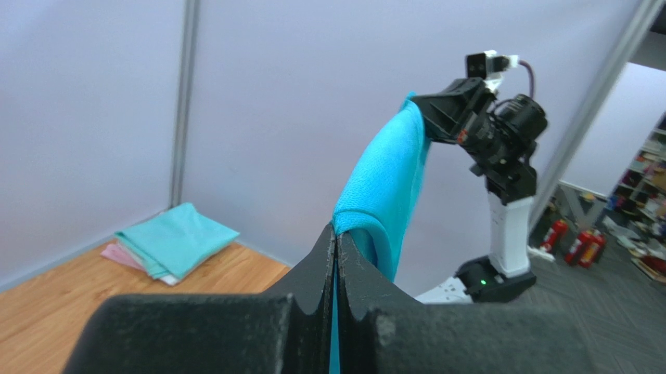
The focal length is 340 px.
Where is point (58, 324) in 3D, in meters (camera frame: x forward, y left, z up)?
(0.670, 0.560, -0.269)

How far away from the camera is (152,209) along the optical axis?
3.577 ft

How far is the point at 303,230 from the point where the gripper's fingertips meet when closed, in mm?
898

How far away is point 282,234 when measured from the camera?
1067mm

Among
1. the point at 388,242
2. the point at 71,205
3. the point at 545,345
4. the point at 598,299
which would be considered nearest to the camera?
the point at 545,345

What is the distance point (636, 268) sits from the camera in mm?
3977

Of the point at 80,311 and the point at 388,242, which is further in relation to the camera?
the point at 80,311

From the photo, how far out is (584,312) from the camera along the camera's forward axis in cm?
280.4

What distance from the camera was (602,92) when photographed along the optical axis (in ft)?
2.216

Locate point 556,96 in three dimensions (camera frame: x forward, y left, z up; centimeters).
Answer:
(71.3, -46.8, 20.1)

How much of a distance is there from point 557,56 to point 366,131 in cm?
44.2

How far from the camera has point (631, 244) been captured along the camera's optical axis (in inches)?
165.35

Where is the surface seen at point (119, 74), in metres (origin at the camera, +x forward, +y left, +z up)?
(0.777, 0.506, 0.271)

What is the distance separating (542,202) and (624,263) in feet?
14.722

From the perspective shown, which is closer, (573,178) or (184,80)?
(184,80)

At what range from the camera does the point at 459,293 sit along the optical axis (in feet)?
2.197

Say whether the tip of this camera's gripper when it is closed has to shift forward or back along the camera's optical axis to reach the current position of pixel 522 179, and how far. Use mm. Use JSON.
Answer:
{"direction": "forward", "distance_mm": 387}

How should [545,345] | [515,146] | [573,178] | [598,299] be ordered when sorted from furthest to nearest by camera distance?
[573,178] > [598,299] > [515,146] > [545,345]

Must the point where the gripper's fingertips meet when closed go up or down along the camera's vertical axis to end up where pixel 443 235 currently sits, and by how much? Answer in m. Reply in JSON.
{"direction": "down", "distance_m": 0.099}

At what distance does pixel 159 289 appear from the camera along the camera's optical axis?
0.818 m

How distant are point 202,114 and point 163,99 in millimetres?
118

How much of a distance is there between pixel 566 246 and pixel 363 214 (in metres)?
4.584

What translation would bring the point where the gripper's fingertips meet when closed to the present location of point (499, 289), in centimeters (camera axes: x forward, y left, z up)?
(49.0, -30.8, -16.9)

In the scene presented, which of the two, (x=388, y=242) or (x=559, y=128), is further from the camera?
(x=559, y=128)

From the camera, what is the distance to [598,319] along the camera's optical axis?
9.129 feet

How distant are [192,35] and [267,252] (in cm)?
68.4

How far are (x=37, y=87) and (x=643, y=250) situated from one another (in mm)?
5609
